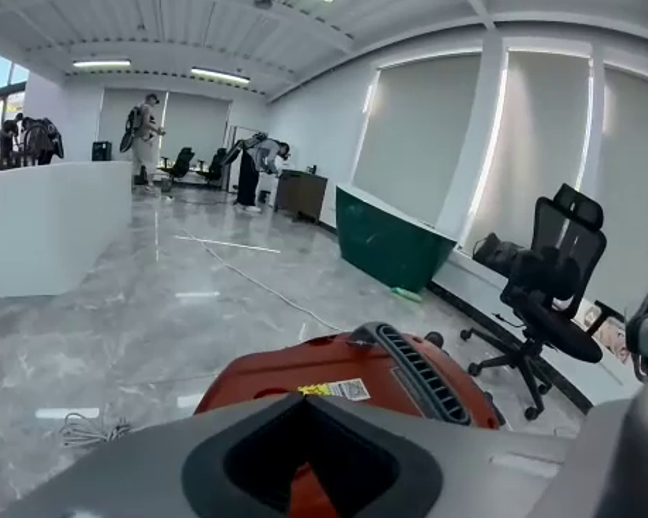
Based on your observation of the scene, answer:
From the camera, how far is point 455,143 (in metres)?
1.947

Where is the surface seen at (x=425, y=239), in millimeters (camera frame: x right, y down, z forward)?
(721, -151, 1464)

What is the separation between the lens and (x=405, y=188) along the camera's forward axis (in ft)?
8.030

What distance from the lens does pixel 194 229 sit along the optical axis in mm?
1797

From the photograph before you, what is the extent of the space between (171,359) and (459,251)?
217.3 cm

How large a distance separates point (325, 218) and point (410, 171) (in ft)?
4.961

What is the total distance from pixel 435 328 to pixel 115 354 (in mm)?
1596

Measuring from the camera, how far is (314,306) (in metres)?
1.073

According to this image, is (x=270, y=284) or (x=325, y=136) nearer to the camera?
(x=270, y=284)

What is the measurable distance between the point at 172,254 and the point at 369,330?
4.778 feet

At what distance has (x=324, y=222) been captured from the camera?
3.522 m

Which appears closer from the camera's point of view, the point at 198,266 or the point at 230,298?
the point at 230,298

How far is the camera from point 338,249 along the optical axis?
2.384 m

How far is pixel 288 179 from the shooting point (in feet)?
11.336

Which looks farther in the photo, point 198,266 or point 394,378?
point 198,266

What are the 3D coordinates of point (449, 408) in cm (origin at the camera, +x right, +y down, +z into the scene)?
(8.6, 9.4, 10.9)

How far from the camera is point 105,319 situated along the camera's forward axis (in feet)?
1.783

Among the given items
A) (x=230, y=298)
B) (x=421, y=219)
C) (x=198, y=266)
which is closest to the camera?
(x=230, y=298)

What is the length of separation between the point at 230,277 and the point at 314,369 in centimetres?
109.6

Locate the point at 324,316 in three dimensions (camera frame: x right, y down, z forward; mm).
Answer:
(2, 283, 1011)

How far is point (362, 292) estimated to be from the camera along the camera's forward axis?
142.0cm

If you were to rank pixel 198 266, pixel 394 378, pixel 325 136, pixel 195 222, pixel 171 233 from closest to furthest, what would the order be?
1. pixel 394 378
2. pixel 198 266
3. pixel 171 233
4. pixel 195 222
5. pixel 325 136

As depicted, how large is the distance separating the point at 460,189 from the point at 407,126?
1.143m
